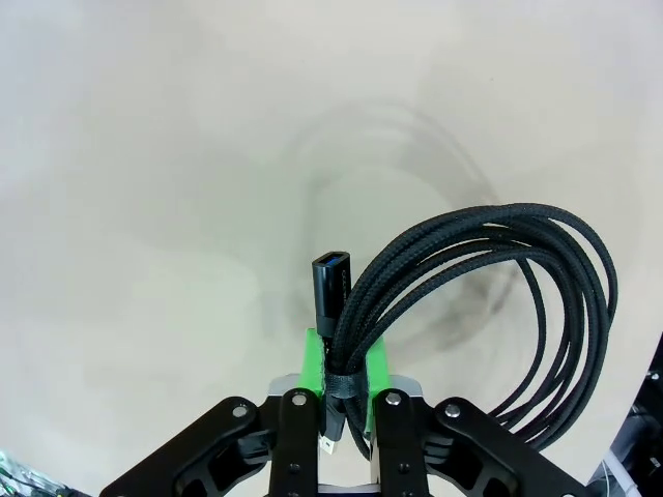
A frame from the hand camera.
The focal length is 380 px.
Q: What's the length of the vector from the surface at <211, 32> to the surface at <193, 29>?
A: ~1.2 cm.
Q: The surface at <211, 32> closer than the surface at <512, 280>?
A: Yes.
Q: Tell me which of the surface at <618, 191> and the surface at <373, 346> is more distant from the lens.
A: The surface at <618, 191>.
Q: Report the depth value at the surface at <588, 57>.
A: ~16.1 cm.
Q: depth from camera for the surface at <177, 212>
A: ~19.6 cm.
